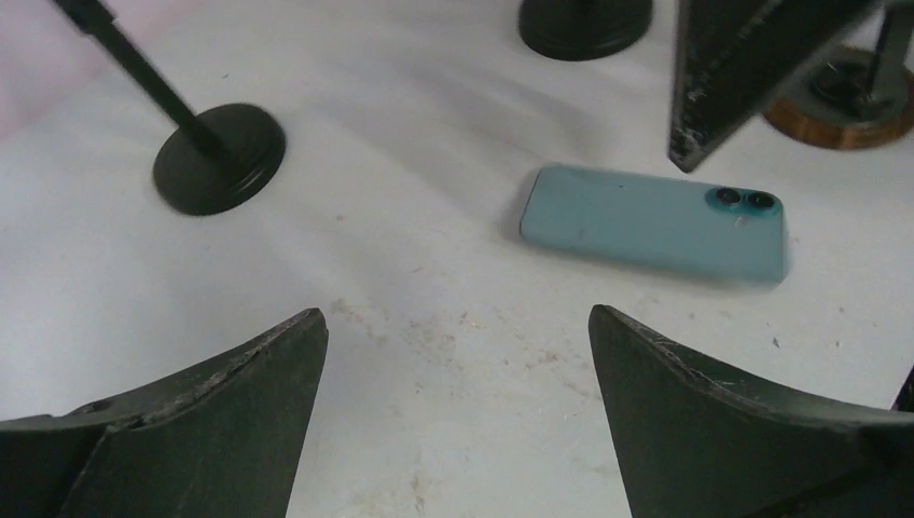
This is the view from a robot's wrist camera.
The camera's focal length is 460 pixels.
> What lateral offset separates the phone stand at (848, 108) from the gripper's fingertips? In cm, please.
Right: 25.0 centimetres
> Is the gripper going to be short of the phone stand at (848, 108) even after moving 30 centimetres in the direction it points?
No
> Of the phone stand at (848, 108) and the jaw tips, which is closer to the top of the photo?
The phone stand at (848, 108)
